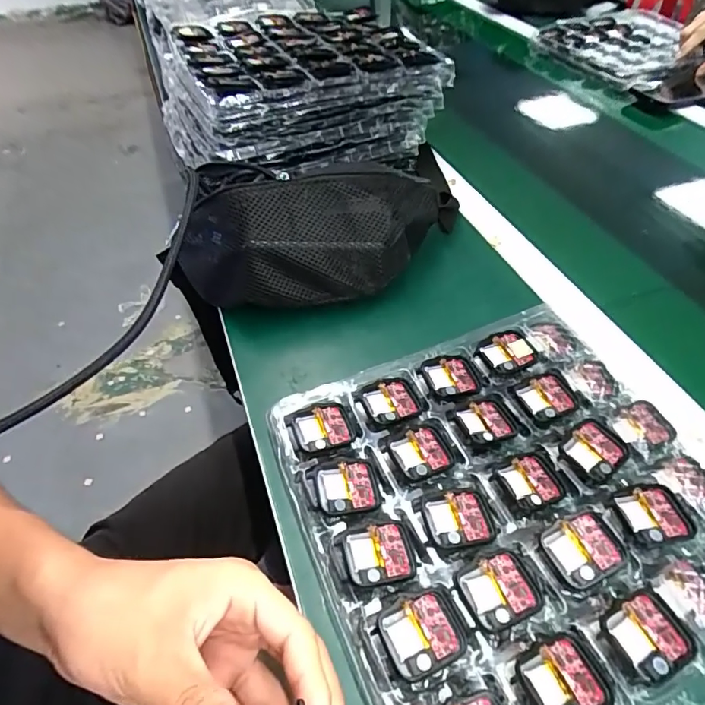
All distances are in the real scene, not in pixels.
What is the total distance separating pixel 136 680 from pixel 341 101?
0.534m

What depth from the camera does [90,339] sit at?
1.393m

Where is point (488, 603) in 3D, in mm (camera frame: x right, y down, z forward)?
(77, 143, 272)

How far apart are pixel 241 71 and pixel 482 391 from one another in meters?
0.423

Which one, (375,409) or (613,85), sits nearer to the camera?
(375,409)

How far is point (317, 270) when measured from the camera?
17.16 inches

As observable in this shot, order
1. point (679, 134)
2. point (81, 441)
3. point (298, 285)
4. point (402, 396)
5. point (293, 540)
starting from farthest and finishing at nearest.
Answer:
point (81, 441)
point (679, 134)
point (298, 285)
point (402, 396)
point (293, 540)

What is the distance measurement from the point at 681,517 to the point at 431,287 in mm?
290

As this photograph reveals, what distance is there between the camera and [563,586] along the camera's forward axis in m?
0.282

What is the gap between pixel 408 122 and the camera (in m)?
0.586

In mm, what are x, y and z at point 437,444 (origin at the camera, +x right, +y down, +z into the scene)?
(61, 66, 344)

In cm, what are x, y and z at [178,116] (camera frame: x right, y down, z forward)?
(-22.3, -30.3, 61.4)

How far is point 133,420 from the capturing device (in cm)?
123.3

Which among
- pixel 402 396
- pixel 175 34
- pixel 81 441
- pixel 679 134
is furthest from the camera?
pixel 81 441

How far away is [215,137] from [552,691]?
54.0cm

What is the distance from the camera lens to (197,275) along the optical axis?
0.469 meters

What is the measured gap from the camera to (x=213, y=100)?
0.481 m

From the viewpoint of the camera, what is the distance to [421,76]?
21.79 inches

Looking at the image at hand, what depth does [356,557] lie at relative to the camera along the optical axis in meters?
0.291

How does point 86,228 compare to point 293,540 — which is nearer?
point 293,540

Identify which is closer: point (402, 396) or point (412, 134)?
point (402, 396)

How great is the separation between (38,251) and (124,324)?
1.888 ft

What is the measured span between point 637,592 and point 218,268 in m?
0.400
